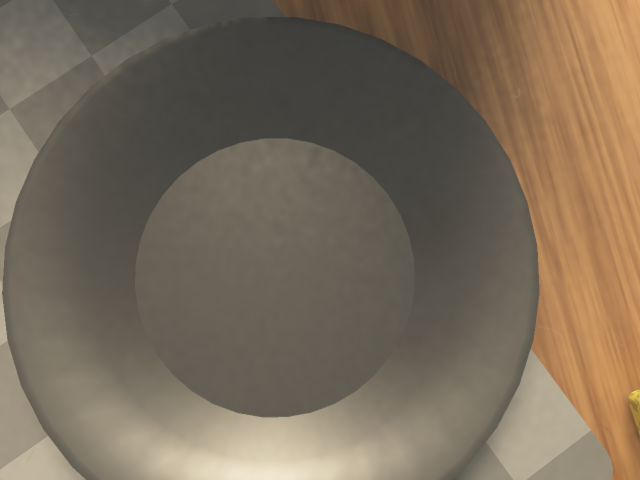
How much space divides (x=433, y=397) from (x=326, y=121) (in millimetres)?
95

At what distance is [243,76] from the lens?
0.211 meters

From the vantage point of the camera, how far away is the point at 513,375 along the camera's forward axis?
0.193 meters

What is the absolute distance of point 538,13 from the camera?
23.1cm

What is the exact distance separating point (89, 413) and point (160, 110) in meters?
0.097

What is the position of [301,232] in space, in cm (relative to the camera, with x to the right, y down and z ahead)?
(-0.6, -0.2, 21.4)

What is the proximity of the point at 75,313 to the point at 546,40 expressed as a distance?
18.5cm

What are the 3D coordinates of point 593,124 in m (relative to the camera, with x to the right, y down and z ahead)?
(0.096, -0.040, 0.226)

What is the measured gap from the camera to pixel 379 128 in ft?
0.697

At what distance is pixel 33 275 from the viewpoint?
0.198 m

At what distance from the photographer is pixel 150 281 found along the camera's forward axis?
21.1 cm

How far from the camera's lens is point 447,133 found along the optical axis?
0.206m

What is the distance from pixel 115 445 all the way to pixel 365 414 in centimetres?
7.6

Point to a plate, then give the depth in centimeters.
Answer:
[271, 264], 21.2 centimeters

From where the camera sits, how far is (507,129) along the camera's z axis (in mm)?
226
